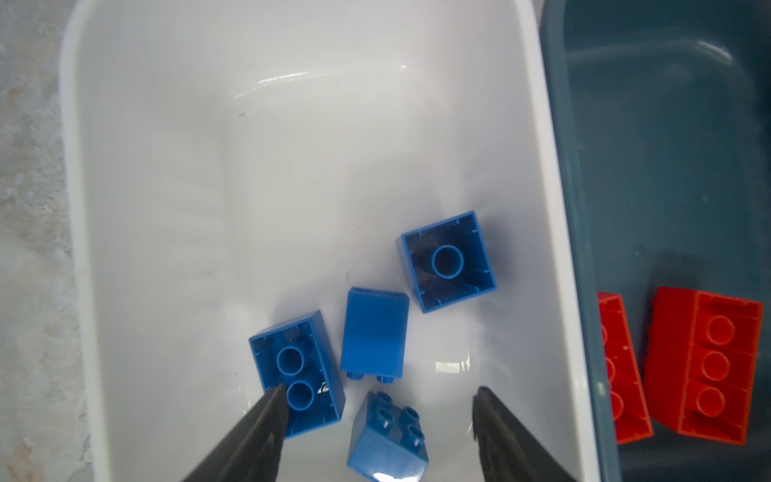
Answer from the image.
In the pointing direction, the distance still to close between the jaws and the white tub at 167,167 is 6.8 centimeters.
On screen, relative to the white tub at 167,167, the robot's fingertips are lower.
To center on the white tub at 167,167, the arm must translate left.
